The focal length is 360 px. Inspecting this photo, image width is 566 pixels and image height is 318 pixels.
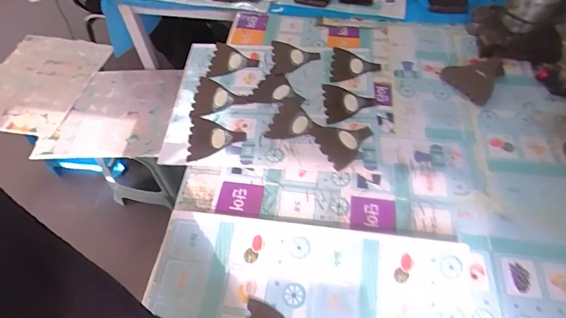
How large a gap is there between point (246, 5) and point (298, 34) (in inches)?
7.63

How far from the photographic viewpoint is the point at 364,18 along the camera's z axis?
1063 millimetres

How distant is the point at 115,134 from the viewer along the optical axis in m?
1.208

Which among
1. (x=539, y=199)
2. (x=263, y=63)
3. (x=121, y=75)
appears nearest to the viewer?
(x=539, y=199)

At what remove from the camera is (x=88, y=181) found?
1.633 meters

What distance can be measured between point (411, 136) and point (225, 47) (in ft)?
1.830

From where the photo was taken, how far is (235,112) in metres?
0.855

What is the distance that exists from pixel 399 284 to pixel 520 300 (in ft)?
0.640

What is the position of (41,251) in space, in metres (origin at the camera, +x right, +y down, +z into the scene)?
(-0.233, 0.089, 0.350)

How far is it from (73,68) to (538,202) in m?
1.573

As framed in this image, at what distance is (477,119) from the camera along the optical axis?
2.620ft

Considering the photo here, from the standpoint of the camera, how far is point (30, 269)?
13.64 inches

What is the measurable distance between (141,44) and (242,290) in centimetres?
107.5

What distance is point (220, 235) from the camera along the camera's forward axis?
0.650m

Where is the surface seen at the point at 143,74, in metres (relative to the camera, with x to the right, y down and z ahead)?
(-0.531, -0.320, 1.373)

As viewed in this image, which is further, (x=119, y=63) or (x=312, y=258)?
(x=119, y=63)

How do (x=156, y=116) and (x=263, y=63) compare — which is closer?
(x=263, y=63)

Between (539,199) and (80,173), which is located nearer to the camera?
(539,199)

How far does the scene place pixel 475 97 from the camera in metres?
0.804

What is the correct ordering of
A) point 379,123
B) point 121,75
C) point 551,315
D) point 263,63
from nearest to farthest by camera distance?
point 551,315 < point 379,123 < point 263,63 < point 121,75

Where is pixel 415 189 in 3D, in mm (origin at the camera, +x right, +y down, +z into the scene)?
(261, 60, 706)

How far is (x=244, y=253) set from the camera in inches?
24.97

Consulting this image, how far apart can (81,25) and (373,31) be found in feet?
4.976
